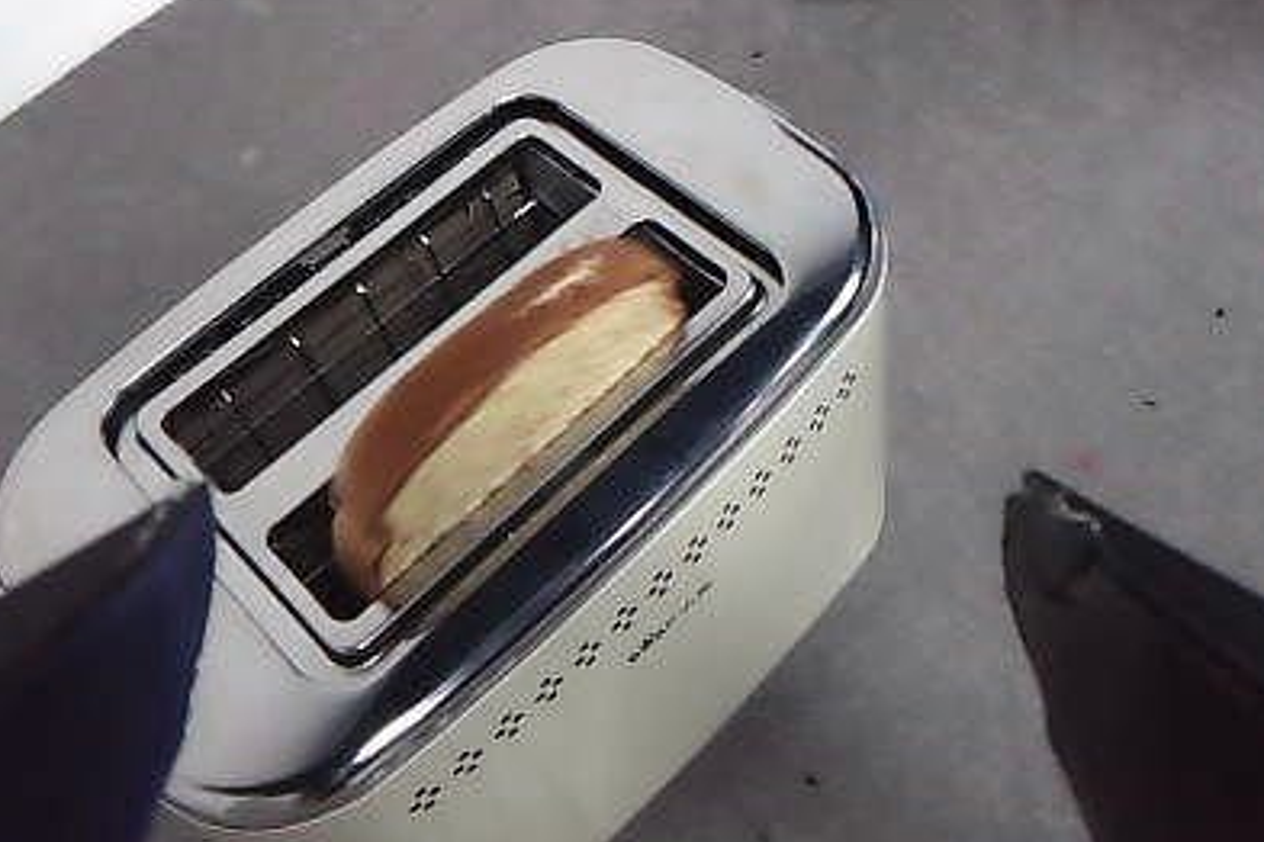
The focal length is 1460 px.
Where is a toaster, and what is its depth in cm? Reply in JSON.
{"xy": [622, 653], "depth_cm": 39.8}
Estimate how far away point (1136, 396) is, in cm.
57.1
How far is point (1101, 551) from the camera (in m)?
0.112
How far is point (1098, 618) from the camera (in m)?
0.111
